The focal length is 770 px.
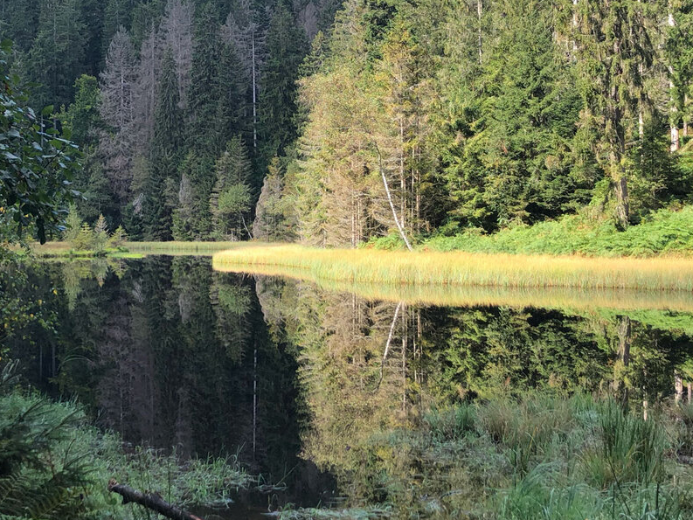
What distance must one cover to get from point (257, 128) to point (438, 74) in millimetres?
34140

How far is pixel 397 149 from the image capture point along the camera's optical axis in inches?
1282

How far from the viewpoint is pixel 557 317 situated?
55.2ft

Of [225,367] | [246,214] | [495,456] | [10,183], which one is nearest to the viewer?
[10,183]

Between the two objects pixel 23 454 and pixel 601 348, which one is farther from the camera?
pixel 601 348

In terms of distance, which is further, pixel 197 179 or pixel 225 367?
pixel 197 179

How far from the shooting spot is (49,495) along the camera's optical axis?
3169 millimetres

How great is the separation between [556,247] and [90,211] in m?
48.3

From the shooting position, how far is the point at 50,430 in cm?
377

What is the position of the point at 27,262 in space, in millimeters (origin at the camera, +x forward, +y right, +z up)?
(11091, -4578, -42)

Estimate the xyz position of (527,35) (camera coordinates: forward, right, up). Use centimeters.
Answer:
(3350, 772, 956)

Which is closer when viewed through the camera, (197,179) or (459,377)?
(459,377)

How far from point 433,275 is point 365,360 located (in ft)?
36.8

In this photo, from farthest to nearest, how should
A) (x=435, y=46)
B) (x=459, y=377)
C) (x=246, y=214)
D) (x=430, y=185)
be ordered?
(x=246, y=214)
(x=435, y=46)
(x=430, y=185)
(x=459, y=377)

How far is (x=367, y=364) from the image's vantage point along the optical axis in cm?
1303

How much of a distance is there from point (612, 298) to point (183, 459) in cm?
1561

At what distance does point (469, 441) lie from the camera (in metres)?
7.39

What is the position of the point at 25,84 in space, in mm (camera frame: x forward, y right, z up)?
(3560, -1462, 798)

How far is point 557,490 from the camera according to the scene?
206 inches

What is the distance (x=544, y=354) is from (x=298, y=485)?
7.21m

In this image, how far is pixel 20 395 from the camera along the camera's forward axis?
7.59 m

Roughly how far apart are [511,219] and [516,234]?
2.08m

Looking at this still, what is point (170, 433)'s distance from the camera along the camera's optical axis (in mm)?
8330
